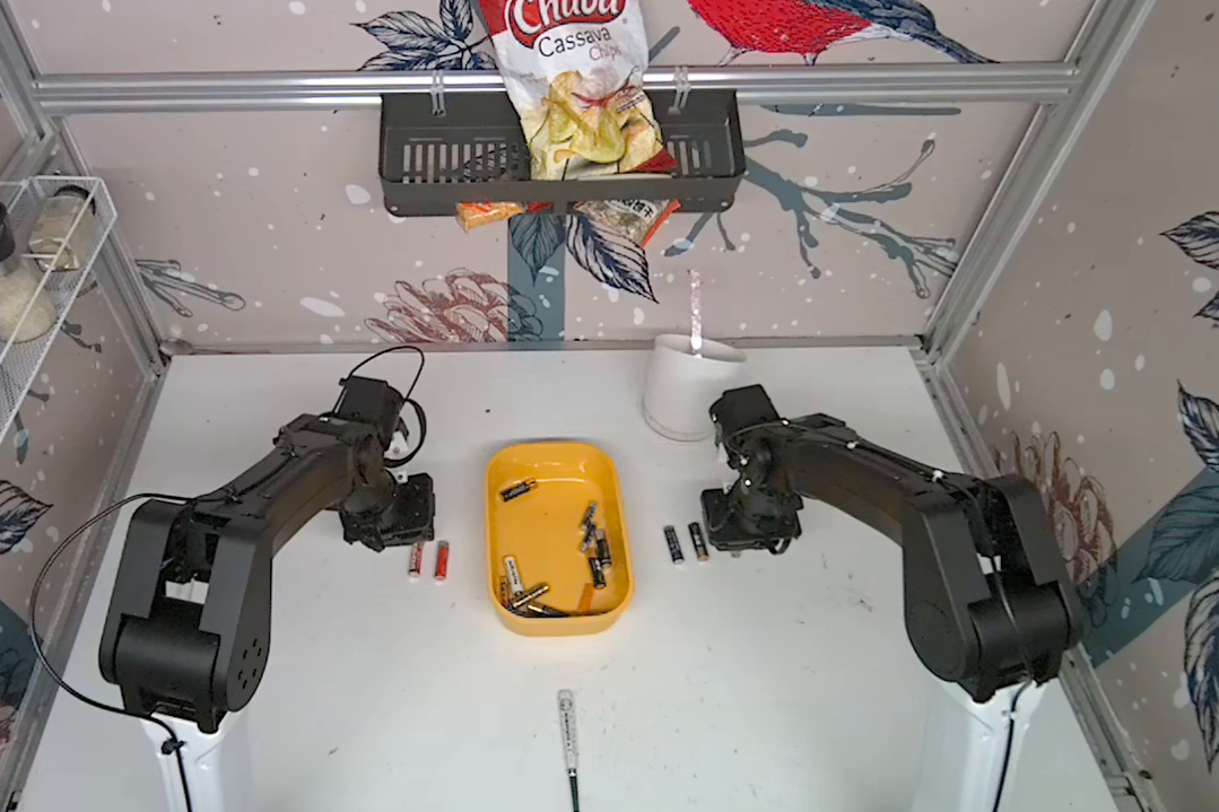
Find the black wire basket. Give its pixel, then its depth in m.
(435, 158), 0.960 m
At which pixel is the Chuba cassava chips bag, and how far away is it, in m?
(564, 15), 0.836 m
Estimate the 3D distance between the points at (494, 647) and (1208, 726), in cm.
71.8
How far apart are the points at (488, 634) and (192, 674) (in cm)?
46.4
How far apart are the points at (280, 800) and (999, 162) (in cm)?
115.8
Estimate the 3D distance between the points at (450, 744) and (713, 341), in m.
0.606
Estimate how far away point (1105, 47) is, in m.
0.899
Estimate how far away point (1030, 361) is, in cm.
107.4
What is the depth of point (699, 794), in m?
0.833
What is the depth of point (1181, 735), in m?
0.841
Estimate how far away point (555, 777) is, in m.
0.843
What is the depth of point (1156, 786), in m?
0.877
